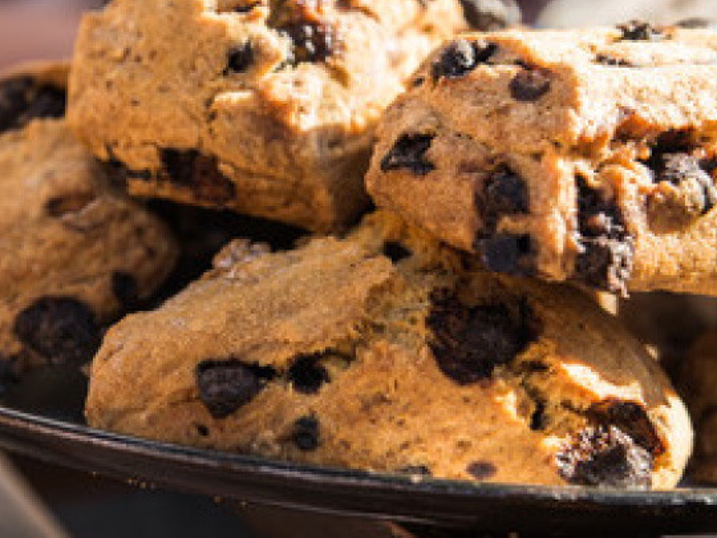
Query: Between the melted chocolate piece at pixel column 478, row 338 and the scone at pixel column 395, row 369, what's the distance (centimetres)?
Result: 1.2 centimetres
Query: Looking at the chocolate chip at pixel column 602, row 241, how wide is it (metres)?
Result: 0.007 metres
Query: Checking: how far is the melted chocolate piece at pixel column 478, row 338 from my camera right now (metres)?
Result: 0.202 metres
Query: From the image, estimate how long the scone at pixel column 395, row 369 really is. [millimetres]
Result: 79 millimetres
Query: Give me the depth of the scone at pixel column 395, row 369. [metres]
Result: 0.201 metres
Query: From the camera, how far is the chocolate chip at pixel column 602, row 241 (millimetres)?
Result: 188 millimetres
